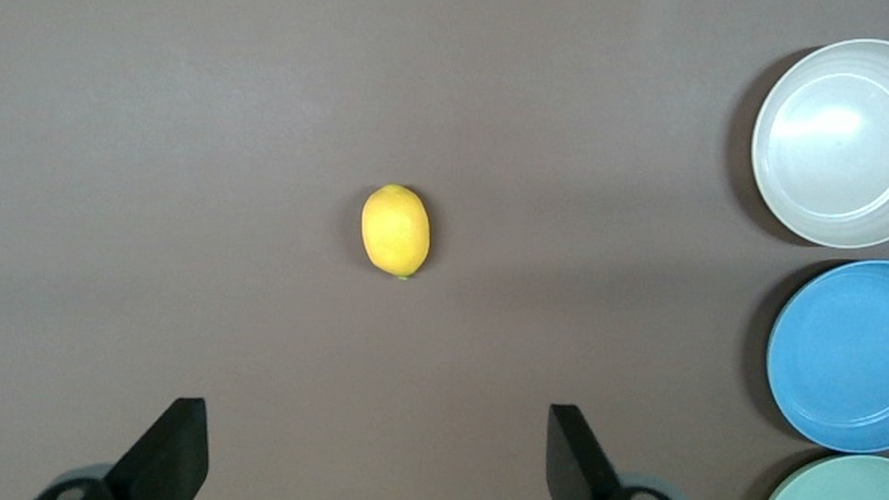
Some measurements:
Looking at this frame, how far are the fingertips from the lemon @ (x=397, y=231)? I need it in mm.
360
